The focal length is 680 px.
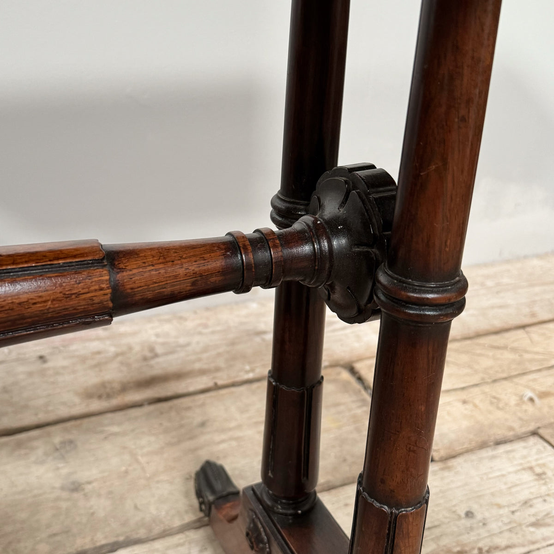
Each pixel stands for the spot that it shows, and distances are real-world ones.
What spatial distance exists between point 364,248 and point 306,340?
0.20 meters

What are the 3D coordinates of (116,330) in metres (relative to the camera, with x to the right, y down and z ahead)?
(-0.30, 0.10, 1.24)

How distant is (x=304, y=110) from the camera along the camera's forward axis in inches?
24.7

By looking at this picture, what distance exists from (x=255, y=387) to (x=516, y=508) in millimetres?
426

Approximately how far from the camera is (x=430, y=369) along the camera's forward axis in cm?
50

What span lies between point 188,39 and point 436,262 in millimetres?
838

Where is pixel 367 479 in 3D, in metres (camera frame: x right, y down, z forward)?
(0.07, 0.17, 0.55)

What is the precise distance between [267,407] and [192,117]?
2.11 ft

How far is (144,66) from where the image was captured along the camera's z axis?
115 cm

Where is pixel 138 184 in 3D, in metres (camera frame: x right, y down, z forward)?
(-0.25, -0.17, 1.23)

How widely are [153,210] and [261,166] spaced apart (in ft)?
0.76

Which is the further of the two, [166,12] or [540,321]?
[540,321]

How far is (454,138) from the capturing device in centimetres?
43

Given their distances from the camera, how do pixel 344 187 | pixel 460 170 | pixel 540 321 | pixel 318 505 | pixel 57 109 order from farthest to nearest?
1. pixel 540 321
2. pixel 57 109
3. pixel 318 505
4. pixel 344 187
5. pixel 460 170

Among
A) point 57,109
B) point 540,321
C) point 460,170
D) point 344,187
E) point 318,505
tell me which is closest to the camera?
point 460,170

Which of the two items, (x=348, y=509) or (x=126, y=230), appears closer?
(x=348, y=509)

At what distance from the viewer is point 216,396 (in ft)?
3.49

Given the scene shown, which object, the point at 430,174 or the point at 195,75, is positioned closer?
the point at 430,174

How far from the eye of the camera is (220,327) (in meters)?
1.27

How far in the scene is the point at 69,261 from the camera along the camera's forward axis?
1.51 ft

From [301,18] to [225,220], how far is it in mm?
750

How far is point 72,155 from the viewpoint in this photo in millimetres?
1160

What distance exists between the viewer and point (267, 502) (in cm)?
77
